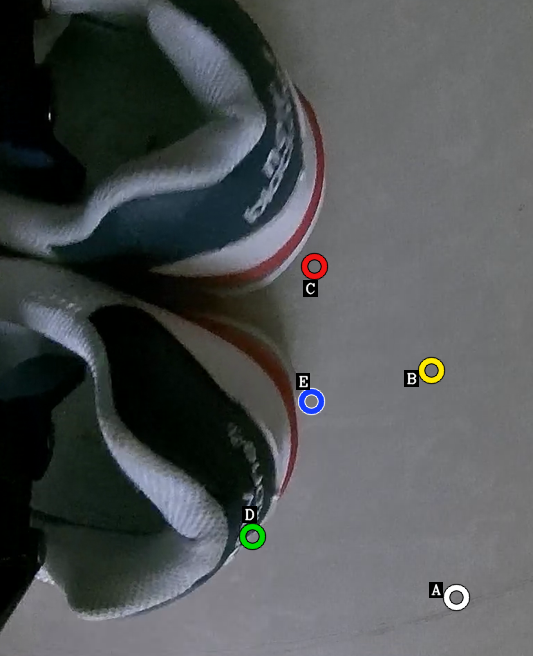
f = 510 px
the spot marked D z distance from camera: 19.7 centimeters
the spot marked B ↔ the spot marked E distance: 5.0 centimeters
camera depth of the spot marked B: 19.9 centimeters
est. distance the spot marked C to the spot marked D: 11.0 centimeters
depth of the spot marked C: 19.2 centimeters
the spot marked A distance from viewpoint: 20.8 centimeters
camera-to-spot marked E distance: 19.5 centimeters
